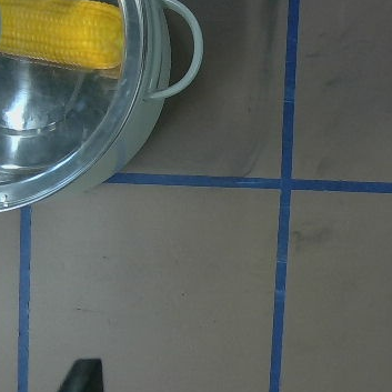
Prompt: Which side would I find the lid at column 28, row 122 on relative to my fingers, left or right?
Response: left

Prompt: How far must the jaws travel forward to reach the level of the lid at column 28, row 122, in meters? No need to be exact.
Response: 0.28

